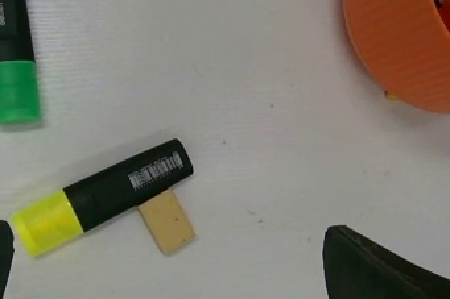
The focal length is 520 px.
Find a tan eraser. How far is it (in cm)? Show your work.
Location: (169, 225)
Endpoints: (153, 197), (181, 247)
Apparent size = √((181 − 153)² + (247 − 197)²) = 57 px
Real size ≈ 3.3 cm
Depth = focal length × real size ÷ apparent size = 520 × 3.3 ÷ 57 = 30.1 cm
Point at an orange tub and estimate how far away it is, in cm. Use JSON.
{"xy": [430, 54], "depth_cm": 26.4}
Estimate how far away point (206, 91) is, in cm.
31.6
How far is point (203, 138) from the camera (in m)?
0.315
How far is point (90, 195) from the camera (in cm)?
28.3
